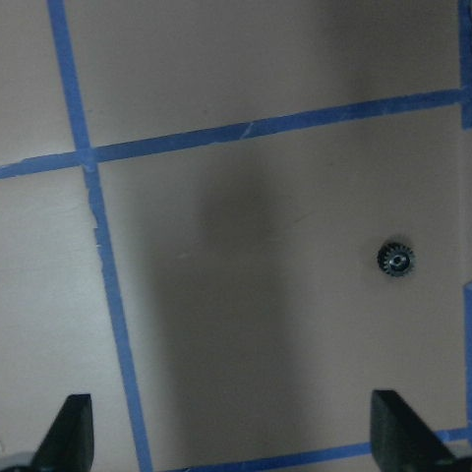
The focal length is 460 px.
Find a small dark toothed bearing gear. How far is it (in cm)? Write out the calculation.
Position in the image: (397, 260)
Edges: (378, 259), (414, 259)
Apparent size = 414 - 378 = 36 px
Physical size ≈ 2.4 cm
Distance from the camera = focal length · physical size / apparent size = 460 · 2.4 / 36 = 30.7 cm
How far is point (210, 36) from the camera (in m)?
0.277
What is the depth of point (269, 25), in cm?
27.5
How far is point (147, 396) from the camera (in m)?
0.327
